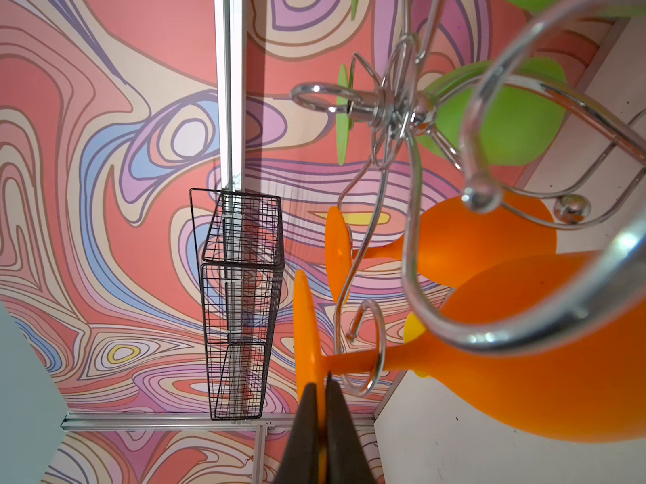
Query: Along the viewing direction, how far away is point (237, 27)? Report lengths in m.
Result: 0.293
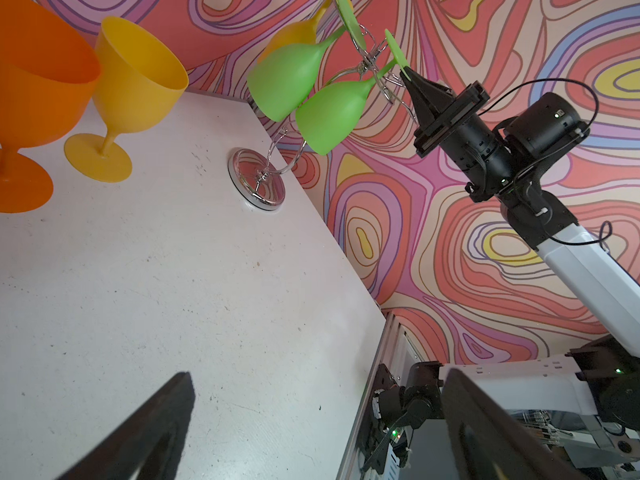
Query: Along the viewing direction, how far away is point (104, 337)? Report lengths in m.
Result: 0.280
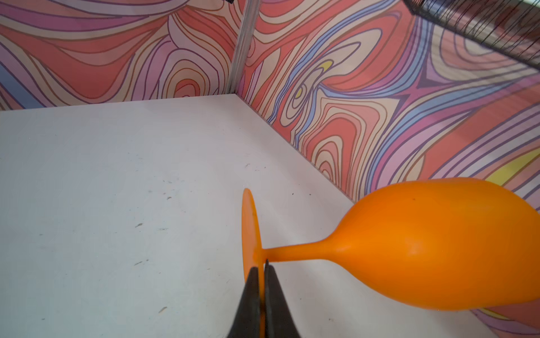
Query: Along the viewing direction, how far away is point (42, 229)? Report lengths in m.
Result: 0.256
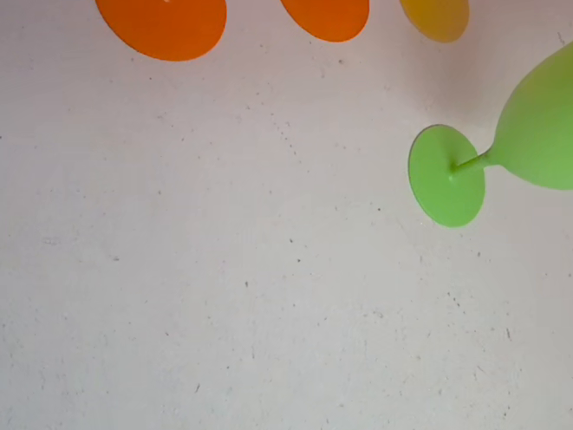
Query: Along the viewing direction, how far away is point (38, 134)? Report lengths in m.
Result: 0.325
